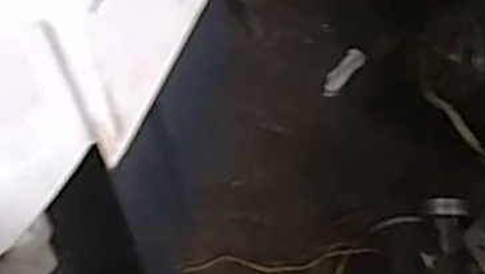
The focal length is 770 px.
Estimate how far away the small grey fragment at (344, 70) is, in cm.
105.2
